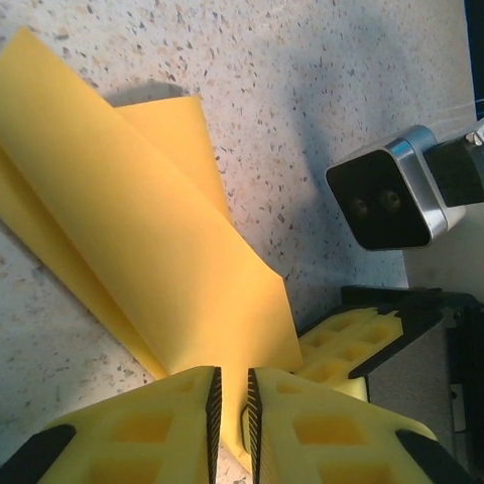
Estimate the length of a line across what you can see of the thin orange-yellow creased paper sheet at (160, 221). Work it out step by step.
True size ≈ 12.0 cm
Opposite edges: (0, 56), (299, 364)
Size in the image = sqrt((299 - 0)^2 + (364 - 56)^2) = 429 px
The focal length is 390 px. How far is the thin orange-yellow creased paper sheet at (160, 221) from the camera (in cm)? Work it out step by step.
Distance from the camera = focal length * true size / size in the image = 390 * 12.0 / 429 = 10.9 cm
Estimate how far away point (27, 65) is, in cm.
8.1
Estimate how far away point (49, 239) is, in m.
0.090
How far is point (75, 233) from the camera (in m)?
0.091
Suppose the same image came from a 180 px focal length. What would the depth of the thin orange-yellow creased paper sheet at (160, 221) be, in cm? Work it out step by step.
Distance from the camera = focal length * true size / size in the image = 180 * 12.0 / 429 = 5.0 cm
